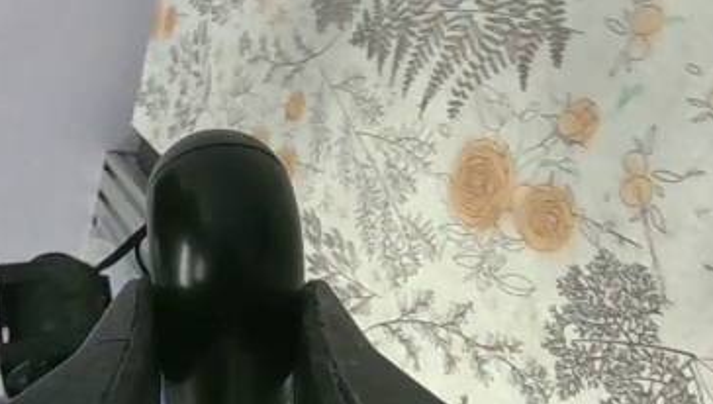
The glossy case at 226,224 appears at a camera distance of 12.0cm.
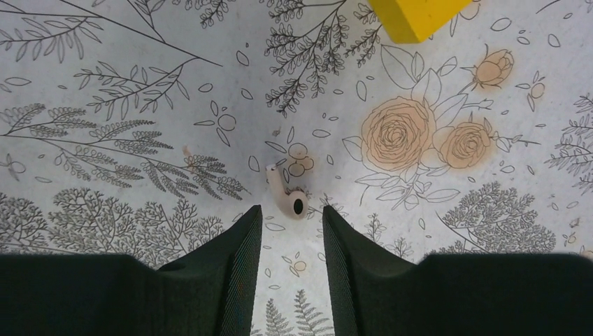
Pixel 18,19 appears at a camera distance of 11.5cm.
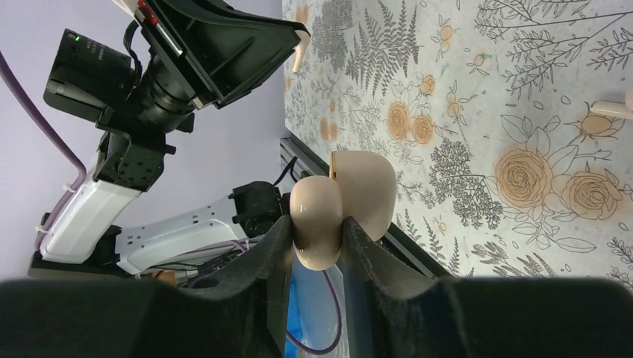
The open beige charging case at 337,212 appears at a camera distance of 12.9cm.
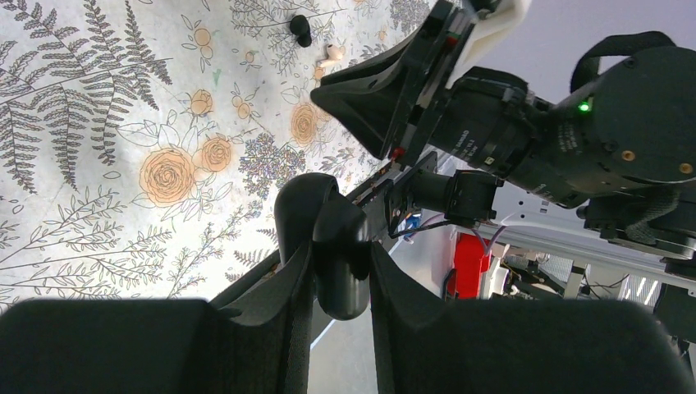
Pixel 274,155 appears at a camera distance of 32.3cm.
